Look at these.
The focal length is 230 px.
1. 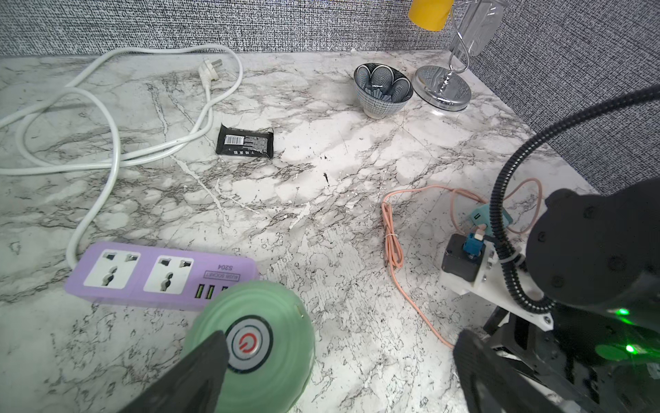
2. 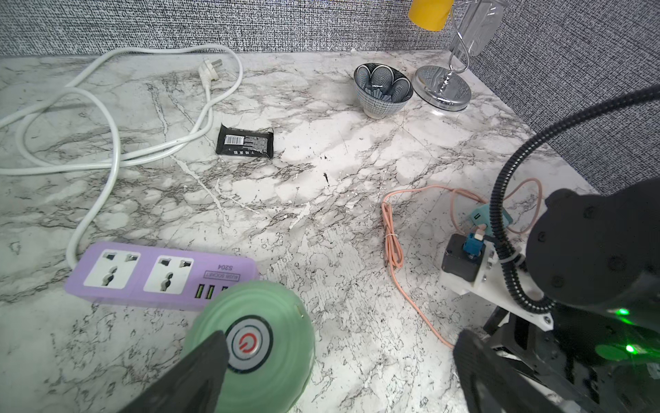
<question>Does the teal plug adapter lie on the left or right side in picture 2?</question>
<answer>right</answer>
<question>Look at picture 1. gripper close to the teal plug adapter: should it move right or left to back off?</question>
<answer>left</answer>
